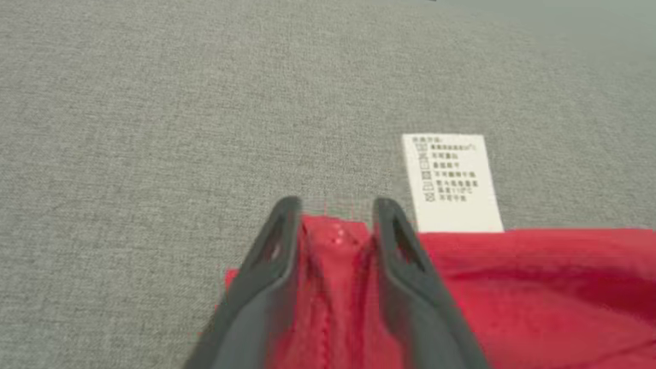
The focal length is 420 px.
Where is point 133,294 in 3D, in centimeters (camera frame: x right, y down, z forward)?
(-6.7, 3.8, 14.2)

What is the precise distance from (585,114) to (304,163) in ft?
0.65

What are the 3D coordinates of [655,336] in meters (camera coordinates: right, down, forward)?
(0.136, 0.063, 0.168)

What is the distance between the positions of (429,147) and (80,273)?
0.544ft

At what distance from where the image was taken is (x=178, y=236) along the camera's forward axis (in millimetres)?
158

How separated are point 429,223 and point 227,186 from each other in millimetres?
89

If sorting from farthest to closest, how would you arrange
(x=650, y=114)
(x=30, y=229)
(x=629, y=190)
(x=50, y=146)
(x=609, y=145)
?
(x=650, y=114) → (x=609, y=145) → (x=629, y=190) → (x=50, y=146) → (x=30, y=229)

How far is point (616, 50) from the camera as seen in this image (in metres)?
0.37

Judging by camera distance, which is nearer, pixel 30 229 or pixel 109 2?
pixel 30 229

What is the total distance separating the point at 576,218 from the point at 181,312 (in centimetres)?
18.6

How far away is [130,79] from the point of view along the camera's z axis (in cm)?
21.0

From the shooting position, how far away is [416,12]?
0.34 m

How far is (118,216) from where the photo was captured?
160mm

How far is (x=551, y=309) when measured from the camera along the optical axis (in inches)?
6.41

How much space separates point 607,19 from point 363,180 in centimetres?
72.5

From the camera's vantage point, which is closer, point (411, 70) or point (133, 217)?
point (133, 217)

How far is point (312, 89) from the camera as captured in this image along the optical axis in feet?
0.76

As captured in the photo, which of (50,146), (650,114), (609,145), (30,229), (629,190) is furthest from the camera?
(650,114)

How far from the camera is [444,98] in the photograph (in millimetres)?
249

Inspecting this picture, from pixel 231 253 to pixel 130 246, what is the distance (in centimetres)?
3.7

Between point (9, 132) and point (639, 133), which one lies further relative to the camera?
point (639, 133)

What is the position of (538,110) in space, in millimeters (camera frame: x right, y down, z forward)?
(132, -47, 260)

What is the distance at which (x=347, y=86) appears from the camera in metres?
0.24
